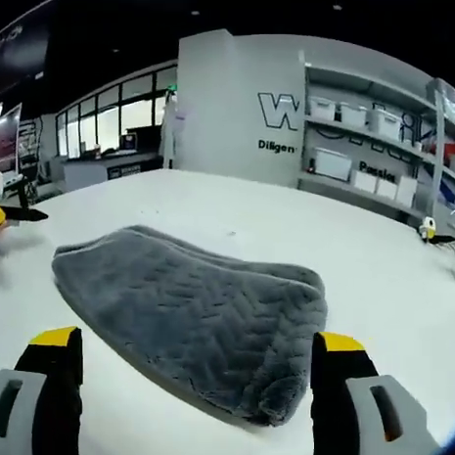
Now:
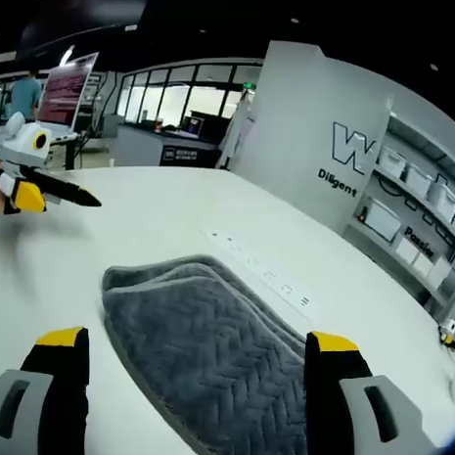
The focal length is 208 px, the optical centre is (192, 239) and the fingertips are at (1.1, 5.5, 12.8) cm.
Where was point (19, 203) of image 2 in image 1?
out of view
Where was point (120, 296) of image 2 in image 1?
[62, 259]
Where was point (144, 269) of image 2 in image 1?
[84, 244]
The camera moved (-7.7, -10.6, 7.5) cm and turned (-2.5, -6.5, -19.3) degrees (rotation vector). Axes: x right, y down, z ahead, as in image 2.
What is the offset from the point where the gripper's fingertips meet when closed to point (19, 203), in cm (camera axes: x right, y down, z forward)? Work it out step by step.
In image 1: out of view, so can't triangulate
Estimated depth: about 17.7 cm
Right of the camera: about -20.4 cm
Down from the camera: about -4.3 cm
From the fingertips = (right, down, depth) - fingertips = (-20.4, -4.3, 17.7) - (1.1, 5.5, 12.8) = (-21.5, -9.8, 4.9) cm
Would the fingertips close on that exact spot? no
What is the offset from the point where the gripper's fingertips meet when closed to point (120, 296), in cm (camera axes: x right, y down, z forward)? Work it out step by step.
In image 1: (62, 259)
Lens distortion: too large to triangulate
Estimated depth: about 21.1 cm
Right of the camera: about -7.9 cm
Down from the camera: about 6.3 cm
From the fingertips = (right, down, depth) - fingertips = (-7.9, 6.3, 21.1) - (1.1, 5.5, 12.8) = (-9.0, 0.8, 8.3) cm
Would the fingertips close on that exact spot? no
